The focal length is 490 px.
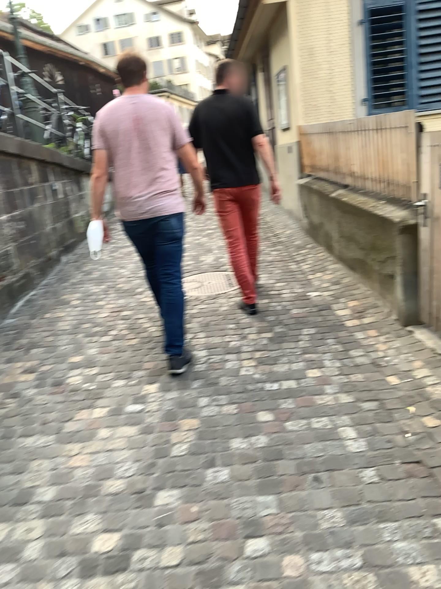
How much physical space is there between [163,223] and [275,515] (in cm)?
171

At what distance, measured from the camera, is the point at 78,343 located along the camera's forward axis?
11.7 ft

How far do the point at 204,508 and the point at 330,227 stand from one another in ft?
10.9

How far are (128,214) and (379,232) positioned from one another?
5.79ft

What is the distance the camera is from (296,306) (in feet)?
12.6

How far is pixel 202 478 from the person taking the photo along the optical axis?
6.80 ft

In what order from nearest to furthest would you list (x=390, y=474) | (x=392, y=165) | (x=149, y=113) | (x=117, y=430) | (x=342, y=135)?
(x=390, y=474), (x=117, y=430), (x=149, y=113), (x=392, y=165), (x=342, y=135)

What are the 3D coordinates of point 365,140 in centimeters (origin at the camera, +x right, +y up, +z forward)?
(107, 113, 364)

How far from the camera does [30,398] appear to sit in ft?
9.36

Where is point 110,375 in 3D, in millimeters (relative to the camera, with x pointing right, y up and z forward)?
(-688, -508, 3039)

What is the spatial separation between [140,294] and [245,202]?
1.39 metres

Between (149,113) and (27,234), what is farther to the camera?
(27,234)

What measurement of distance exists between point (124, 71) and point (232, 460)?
2.18 meters

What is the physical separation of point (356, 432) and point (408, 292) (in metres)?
1.26

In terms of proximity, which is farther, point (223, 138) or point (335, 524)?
point (223, 138)

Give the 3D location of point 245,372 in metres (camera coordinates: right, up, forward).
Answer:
(0.14, -0.47, 2.92)

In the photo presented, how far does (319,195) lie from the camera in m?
4.94

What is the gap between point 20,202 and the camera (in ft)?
15.7

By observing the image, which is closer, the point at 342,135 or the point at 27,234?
the point at 342,135

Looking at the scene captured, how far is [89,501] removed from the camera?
2.00 m

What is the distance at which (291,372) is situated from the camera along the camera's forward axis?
9.42 ft

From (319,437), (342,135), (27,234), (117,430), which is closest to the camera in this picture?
(319,437)

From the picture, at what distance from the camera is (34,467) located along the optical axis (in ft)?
7.35
